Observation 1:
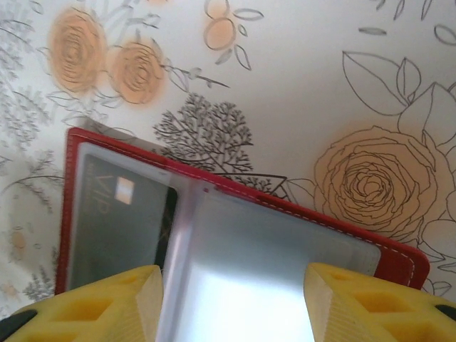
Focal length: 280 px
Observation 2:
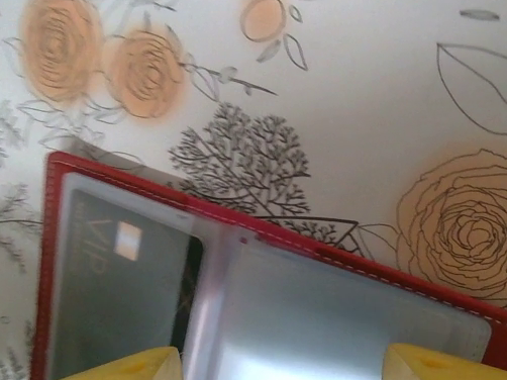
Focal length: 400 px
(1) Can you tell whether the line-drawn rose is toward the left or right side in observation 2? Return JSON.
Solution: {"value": "right"}
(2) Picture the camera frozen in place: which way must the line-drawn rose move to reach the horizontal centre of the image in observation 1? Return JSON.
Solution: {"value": "left"}
